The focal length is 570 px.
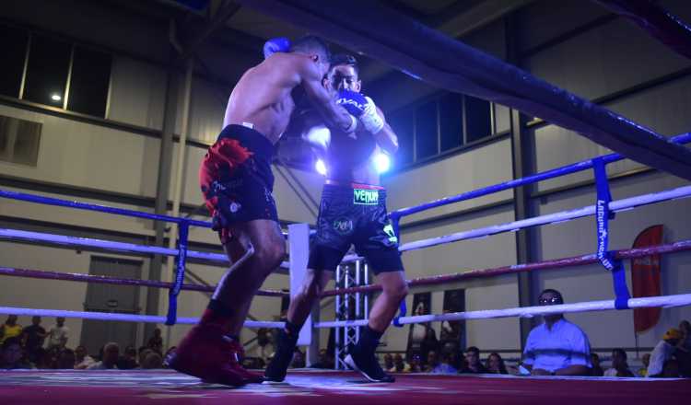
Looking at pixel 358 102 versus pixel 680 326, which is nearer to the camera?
pixel 358 102

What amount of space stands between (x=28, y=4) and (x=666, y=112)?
9.37 metres

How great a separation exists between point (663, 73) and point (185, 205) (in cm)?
756

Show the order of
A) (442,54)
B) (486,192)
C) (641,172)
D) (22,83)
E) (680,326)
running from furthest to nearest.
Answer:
(22,83)
(641,172)
(680,326)
(486,192)
(442,54)

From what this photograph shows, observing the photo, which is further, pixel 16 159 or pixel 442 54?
pixel 16 159

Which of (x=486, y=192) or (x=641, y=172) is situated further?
(x=641, y=172)

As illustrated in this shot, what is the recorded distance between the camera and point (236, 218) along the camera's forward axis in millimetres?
1684

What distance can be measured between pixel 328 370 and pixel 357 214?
1.57m

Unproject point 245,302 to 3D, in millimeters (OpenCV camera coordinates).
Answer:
(-296, 296, 1694)

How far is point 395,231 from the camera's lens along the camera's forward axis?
345 centimetres

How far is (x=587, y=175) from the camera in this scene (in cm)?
790

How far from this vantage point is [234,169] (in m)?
1.70

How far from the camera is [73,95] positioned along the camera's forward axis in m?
9.25

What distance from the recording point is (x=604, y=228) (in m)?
2.33

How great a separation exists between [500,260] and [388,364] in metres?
2.41

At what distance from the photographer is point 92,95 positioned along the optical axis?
9414 millimetres

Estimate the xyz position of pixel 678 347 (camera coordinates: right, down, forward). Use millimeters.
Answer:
(3072, 1339, 5270)

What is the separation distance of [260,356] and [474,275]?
7.85m

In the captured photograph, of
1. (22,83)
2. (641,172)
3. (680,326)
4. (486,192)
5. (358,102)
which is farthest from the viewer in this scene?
(22,83)

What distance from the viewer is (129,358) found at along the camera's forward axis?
21.7ft

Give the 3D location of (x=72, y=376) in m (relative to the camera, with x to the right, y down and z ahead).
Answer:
(-1.09, 0.69, 2.28)

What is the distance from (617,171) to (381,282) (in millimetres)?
6421

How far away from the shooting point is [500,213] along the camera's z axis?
9.02m
